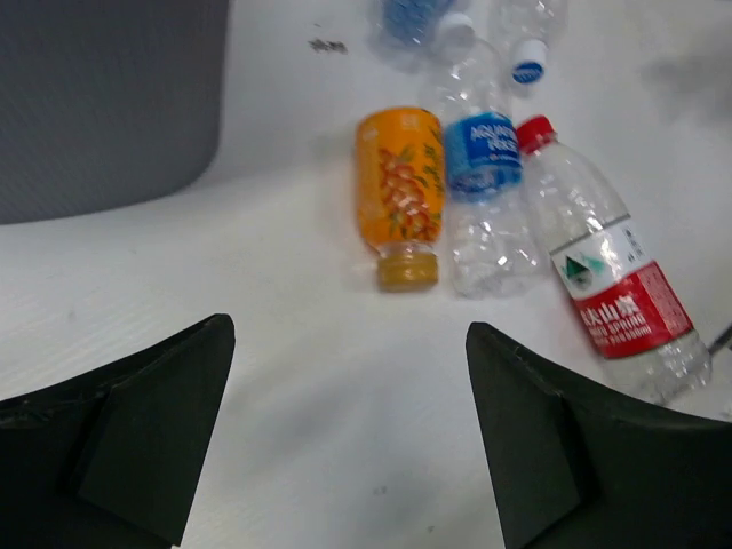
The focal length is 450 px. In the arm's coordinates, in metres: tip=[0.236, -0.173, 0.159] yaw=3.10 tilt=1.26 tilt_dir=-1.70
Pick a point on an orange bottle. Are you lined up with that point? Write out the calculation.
Orange bottle: pixel (400, 153)
Going straight down, the gripper lands at: (293, 384)
Error right in the picture ≈ 0.050 m
Error up in the picture ≈ 0.139 m
Picture right, in the arm's axes = (cos(yaw), sin(yaw)) = (cos(3.10), sin(3.10)) = (-0.999, 0.042)
Picture up, in the arm's axes = (-sin(yaw), cos(yaw)) = (-0.042, -0.999)
Move = error right · picture right + error up · picture up = 0.050 · (-0.999, 0.042) + 0.139 · (-0.042, -0.999) = (-0.056, -0.137) m
New position = tip + move = (0.236, -0.173) + (-0.056, -0.137) = (0.180, -0.310) m
Length of the move = √((-0.056)² + (-0.137)²) = 0.148 m
Lined up (within 0.02 m)? 0.148 ≥ 0.02, so no
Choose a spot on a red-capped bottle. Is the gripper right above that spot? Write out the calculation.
Red-capped bottle: pixel (634, 317)
Going straight down, the gripper lands at: (293, 384)
Error right in the picture ≈ 0.224 m
Error up in the picture ≈ 0.049 m
Picture right, in the arm's axes = (cos(yaw), sin(yaw)) = (cos(3.10), sin(3.10)) = (-0.999, 0.042)
Picture up, in the arm's axes = (-sin(yaw), cos(yaw)) = (-0.042, -0.999)
Move = error right · picture right + error up · picture up = 0.224 · (-0.999, 0.042) + 0.049 · (-0.042, -0.999) = (-0.226, -0.040) m
New position = tip + move = (0.236, -0.173) + (-0.226, -0.040) = (0.010, -0.213) m
Length of the move = √((-0.226)² + (-0.040)²) = 0.230 m
Lined up (within 0.02 m)? 0.230 ≥ 0.02, so no
